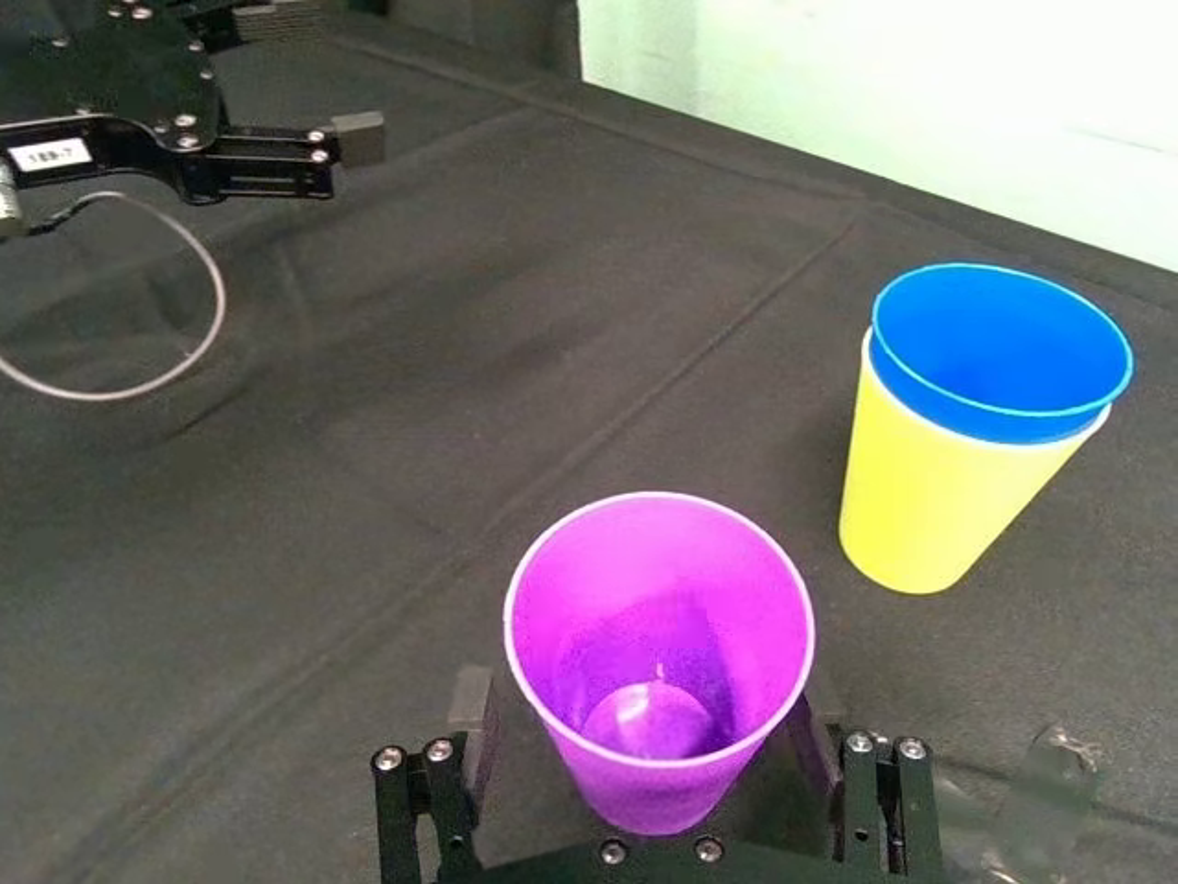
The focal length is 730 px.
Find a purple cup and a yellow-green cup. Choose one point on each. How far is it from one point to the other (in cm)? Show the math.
Purple cup: at (661, 665), depth ≈ 21.6 cm
Yellow-green cup: at (930, 507), depth ≈ 20.5 cm
Difference across the image ≈ 8.9 cm
Depth difference = 21.6 - 20.5 = 1.1 cm
Straight-line distance = √(difference across the image² + depth difference²) = √(8.9² + 1.1²) = 9.0 cm
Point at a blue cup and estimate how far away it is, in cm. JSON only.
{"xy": [998, 352], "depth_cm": 21.9}
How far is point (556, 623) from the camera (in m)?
0.18
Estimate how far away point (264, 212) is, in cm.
43.7
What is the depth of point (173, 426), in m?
0.31
